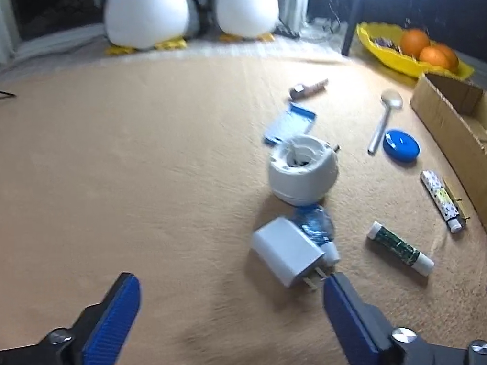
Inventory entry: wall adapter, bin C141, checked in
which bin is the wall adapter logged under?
C141
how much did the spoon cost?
Can't tell from the photo.
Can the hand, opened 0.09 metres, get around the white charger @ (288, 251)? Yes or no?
Yes.
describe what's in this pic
Gripper fingers reach over a brown tabletop scattered with small items, including a white plug adapter, a spoon and small tubes, with a yellow bowl of orange fruit at the back.
